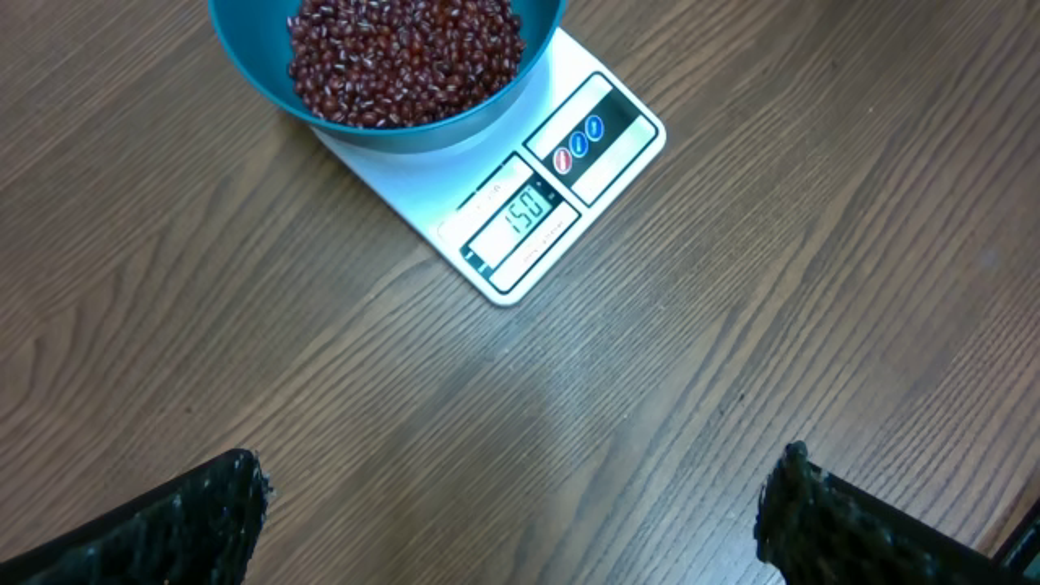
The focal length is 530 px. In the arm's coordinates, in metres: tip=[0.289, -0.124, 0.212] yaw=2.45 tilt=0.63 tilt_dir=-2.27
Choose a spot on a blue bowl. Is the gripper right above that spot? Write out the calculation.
Blue bowl: pixel (420, 138)
Going straight down, the gripper lands at: (515, 415)
Gap right in the image ≈ -0.047 m
Gap up in the image ≈ 0.132 m
Image right, in the arm's axes = (cos(yaw), sin(yaw)) = (cos(2.45), sin(2.45)) = (-0.770, 0.638)
Image up, in the arm's axes = (-sin(yaw), cos(yaw)) = (-0.638, -0.770)
Move = gap right × image right + gap up × image up = -0.047 × (-0.770, 0.638) + 0.132 × (-0.638, -0.770) = (-0.048, -0.132) m
Goal = tip + move = (0.289, -0.124) + (-0.048, -0.132) = (0.241, -0.256) m
Distance to move = √((-0.048)² + (-0.132)²) = 0.140 m
Lined up (within 0.02 m)? 0.140 ≥ 0.02, so no
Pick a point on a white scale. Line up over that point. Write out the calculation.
White scale: pixel (522, 186)
Going straight down, the gripper lands at: (515, 415)
Gap right in the image ≈ 0.002 m
Gap up in the image ≈ 0.134 m
Image right, in the arm's axes = (cos(yaw), sin(yaw)) = (cos(2.45), sin(2.45)) = (-0.770, 0.638)
Image up, in the arm's axes = (-sin(yaw), cos(yaw)) = (-0.638, -0.770)
Move = gap right × image right + gap up × image up = 0.002 × (-0.770, 0.638) + 0.134 × (-0.638, -0.770) = (-0.087, -0.102) m
Goal = tip + move = (0.289, -0.124) + (-0.087, -0.102) = (0.202, -0.226) m
Distance to move = √((-0.087)² + (-0.102)²) = 0.134 m
Lined up already (within 0.02 m)? 0.134 ≥ 0.02, so no
